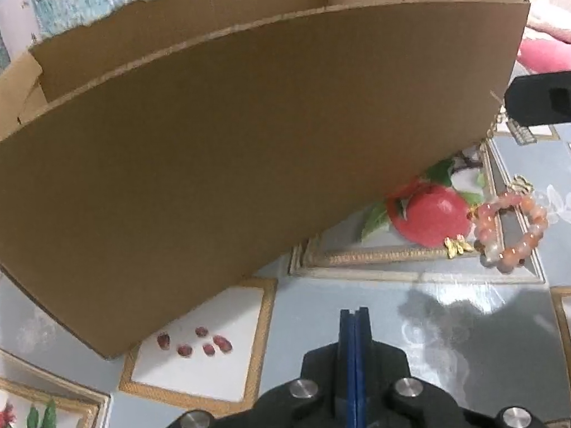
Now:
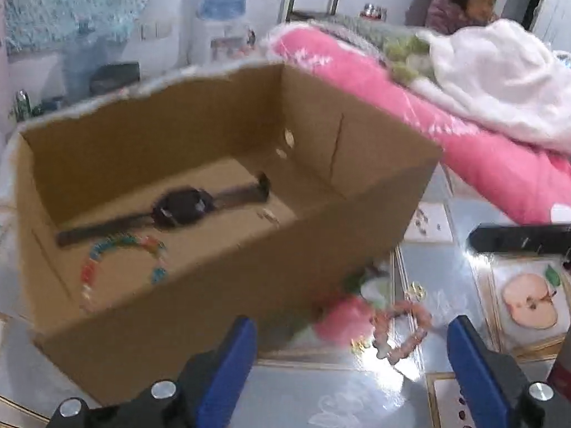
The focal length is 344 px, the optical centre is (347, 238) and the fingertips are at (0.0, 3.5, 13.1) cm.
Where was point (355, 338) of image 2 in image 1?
[450, 237]
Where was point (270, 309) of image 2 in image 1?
[332, 203]
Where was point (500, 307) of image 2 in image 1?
out of view
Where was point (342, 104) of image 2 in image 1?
out of view
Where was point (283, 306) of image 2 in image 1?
[348, 199]
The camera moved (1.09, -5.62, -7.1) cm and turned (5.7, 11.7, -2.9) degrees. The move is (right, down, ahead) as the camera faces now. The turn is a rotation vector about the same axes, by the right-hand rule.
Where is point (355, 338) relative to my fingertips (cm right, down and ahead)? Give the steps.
Match in image 1: (450, 237)
Lens distortion: small
Without the rotation = (450, 237) rotated by (-5.7, -11.7, 2.9) degrees = (376, 274)
Parallax in y = 274 − 338 = -64 px
Pixels from centre = 274 − 238 = 36 px
Depth = (focal length × move down − pixels from centre × move ahead) / parallax = (344 × (-5.62) − 36 × (-7.1)) / (-64) = (-1933.28 − (-255.6)) / (-64) = -1677.68 / (-64) = 26.2 cm
Right of the camera ≈ 0.6 cm
Down from the camera ≈ 7.8 cm
From the fingertips = (right, down, depth) − fingertips = (0.6, 7.8, 26.2) − (0.0, 3.5, 13.1) = (0.6, 4.3, 13.1) cm
Between the fingers? no
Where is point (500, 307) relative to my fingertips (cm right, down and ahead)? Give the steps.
Match in image 1: out of view, so can't triangulate
Depth ≈ 30.3 cm
Right of the camera ≈ 14.7 cm
Down from the camera ≈ 6.6 cm
From the fingertips = (right, down, depth) − fingertips = (14.7, 6.6, 30.3) − (0.0, 3.5, 13.1) = (14.7, 3.1, 17.2) cm
Between the fingers? no
